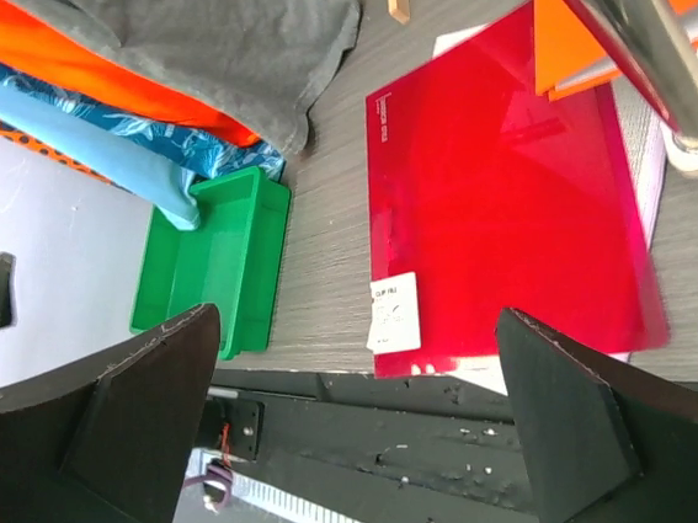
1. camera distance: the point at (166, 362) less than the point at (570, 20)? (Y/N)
Y.
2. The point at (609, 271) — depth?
Roughly 328 millimeters from the viewpoint.
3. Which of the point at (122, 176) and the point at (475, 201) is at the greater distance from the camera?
The farther one is the point at (122, 176).
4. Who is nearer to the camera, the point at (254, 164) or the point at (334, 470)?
The point at (334, 470), it seems.
